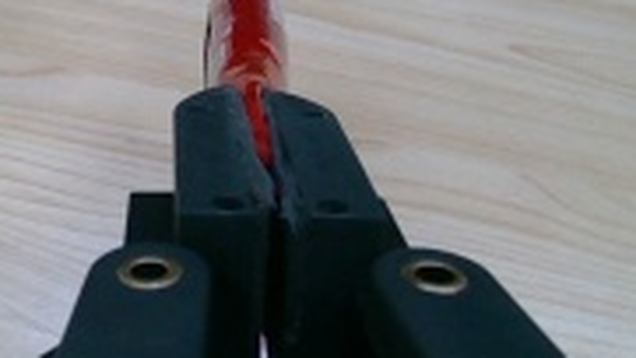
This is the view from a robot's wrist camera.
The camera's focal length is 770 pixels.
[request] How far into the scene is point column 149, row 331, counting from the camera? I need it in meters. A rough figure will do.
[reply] 0.07 m
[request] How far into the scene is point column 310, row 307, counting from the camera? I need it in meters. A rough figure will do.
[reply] 0.08 m
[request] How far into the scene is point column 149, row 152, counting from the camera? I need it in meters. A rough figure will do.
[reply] 0.24 m
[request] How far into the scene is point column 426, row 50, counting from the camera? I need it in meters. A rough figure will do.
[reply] 0.29 m
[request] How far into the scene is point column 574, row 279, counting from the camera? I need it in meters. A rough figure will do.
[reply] 0.24 m
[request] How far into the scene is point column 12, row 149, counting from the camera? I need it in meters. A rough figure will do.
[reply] 0.23 m
